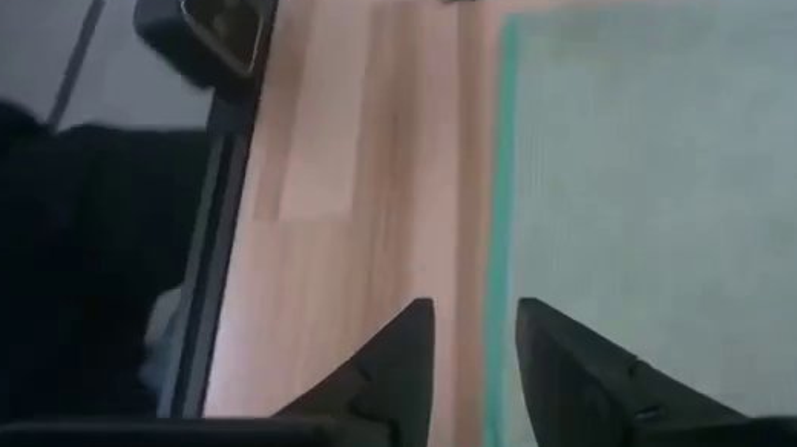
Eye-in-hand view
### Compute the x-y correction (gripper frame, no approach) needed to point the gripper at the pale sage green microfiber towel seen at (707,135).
right 85 millimeters; up 27 millimeters

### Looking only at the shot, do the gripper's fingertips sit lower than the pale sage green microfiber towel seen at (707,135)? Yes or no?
yes

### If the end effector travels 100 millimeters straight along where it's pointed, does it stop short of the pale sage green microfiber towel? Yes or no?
no

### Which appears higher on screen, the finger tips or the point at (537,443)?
the finger tips

